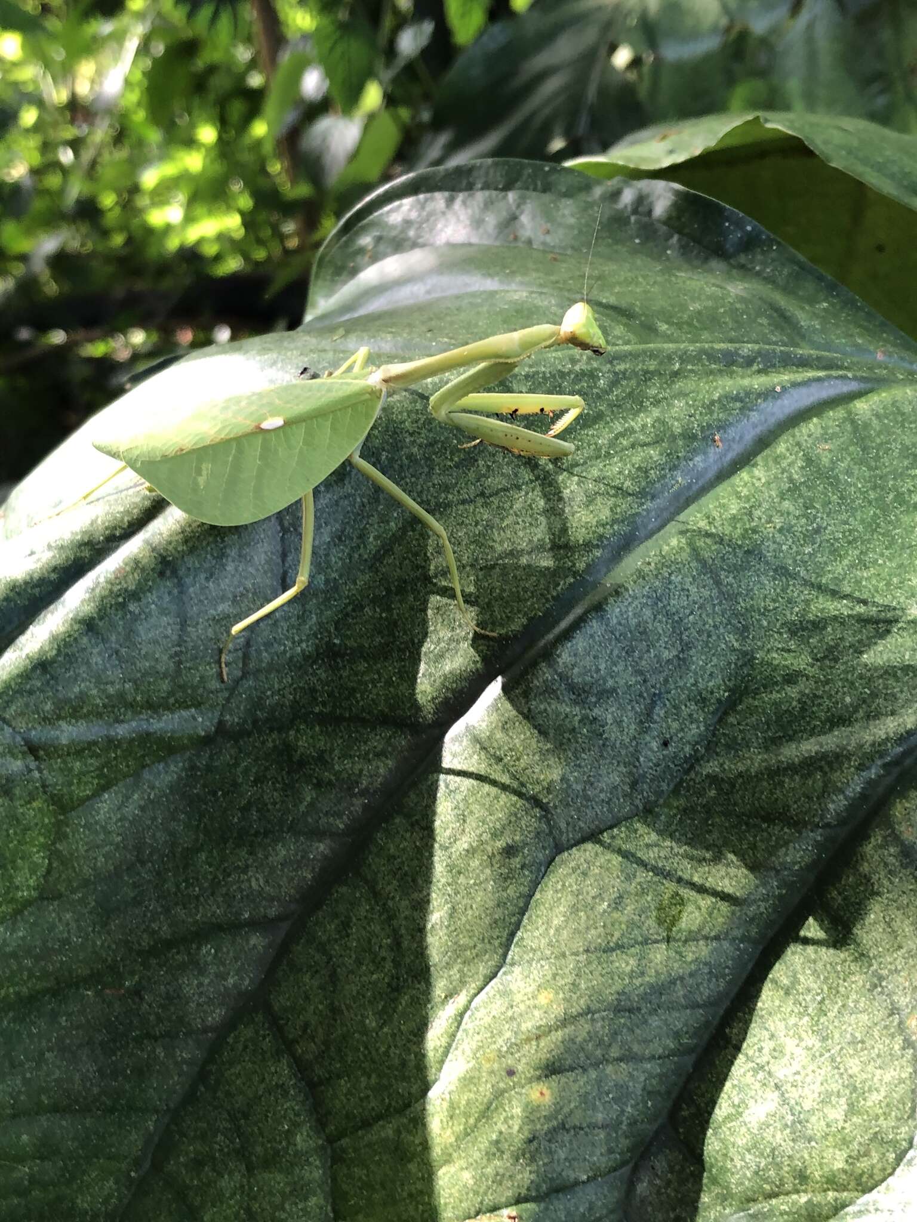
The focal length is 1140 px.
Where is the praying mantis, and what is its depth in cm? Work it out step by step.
Position in the image: (334, 431)
Opposite edges: (81, 497), (605, 347)
Apparent size = √((605 − 81)² + (497 − 347)²) = 545 px
True size ≈ 7.6 cm
Distance from the camera = focal length × true size ÷ apparent size = 1140 × 7.6 ÷ 545 = 15.9 cm
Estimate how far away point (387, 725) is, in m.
0.15
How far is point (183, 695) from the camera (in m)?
0.15
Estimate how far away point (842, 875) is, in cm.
14.2
